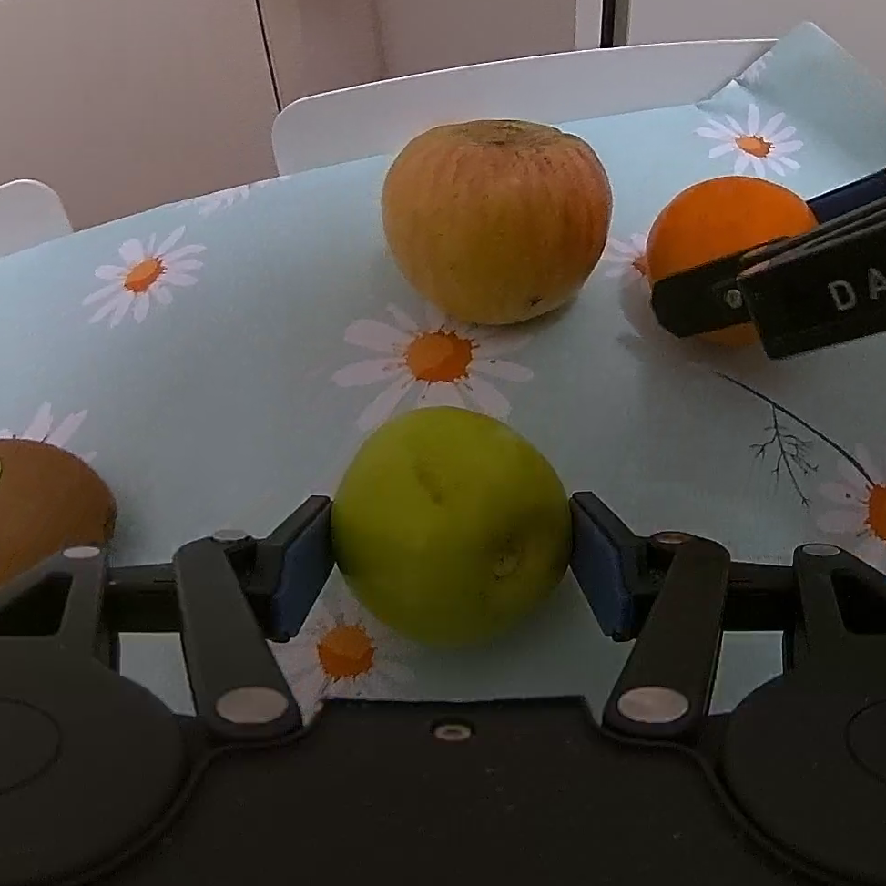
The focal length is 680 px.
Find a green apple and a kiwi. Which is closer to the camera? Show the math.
Green apple: pixel (449, 520), depth ≈ 12.2 cm
Kiwi: pixel (8, 504), depth ≈ 14.8 cm
Comparison: 12.2 < 14.8
Answer: green apple
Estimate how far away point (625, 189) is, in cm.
27.8
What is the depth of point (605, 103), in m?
0.312
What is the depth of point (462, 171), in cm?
18.9
